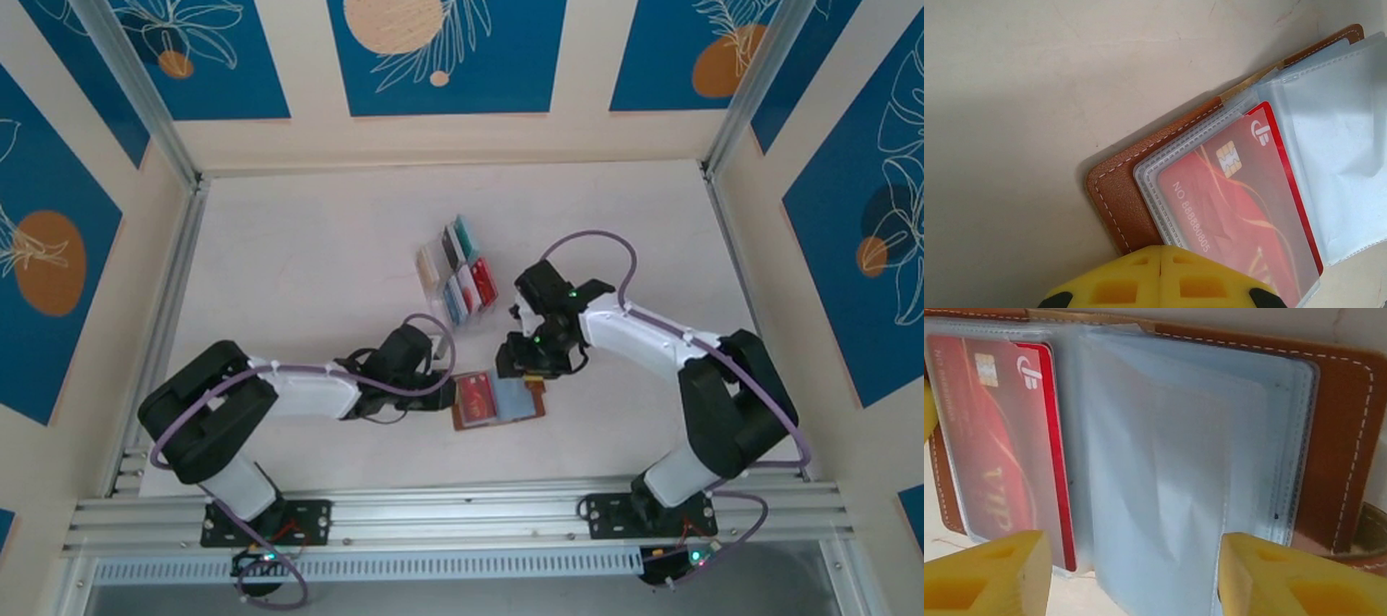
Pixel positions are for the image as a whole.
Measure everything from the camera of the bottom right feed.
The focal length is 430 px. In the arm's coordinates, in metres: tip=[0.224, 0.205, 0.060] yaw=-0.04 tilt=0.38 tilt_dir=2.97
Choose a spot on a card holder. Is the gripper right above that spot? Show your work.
Card holder: pixel (1343, 463)
Going straight down, the gripper lands at: (1175, 477)
Error right in the image ~ 0.041 m
Error up in the image ~ 0.012 m
Image right, in the arm's axes = (cos(yaw), sin(yaw)) = (cos(-0.04), sin(-0.04)) = (0.999, -0.040)
Image up, in the arm's axes = (-sin(yaw), cos(yaw)) = (0.040, 0.999)
Move = error right * image right + error up * image up = 0.041 * (0.999, -0.040) + 0.012 * (0.040, 0.999) = (0.041, 0.010) m
Target = tip + move = (0.224, 0.205) + (0.041, 0.010) = (0.265, 0.215) m
Distance to move = sqrt(0.041**2 + 0.010**2) = 0.042 m
Lined up (within 0.02 m)? 0.042 >= 0.02, so no
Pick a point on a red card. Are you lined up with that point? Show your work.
Red card: pixel (1005, 453)
Going straight down, the gripper lands at: (1175, 477)
Error right in the image ~ -0.065 m
Error up in the image ~ -0.011 m (measured parallel to the ground, though from here the point appears above the landing spot)
Image right, in the arm's axes = (cos(yaw), sin(yaw)) = (cos(-0.04), sin(-0.04)) = (0.999, -0.040)
Image up, in the arm's axes = (-sin(yaw), cos(yaw)) = (0.040, 0.999)
Move = error right * image right + error up * image up = -0.065 * (0.999, -0.040) + (-0.011) * (0.040, 0.999) = (-0.065, -0.008) m
Target = tip + move = (0.224, 0.205) + (-0.065, -0.008) = (0.159, 0.197) m
Distance to move = sqrt((-0.065)**2 + (-0.008)**2) = 0.065 m
Lined up (within 0.02 m)? 0.065 >= 0.02, so no
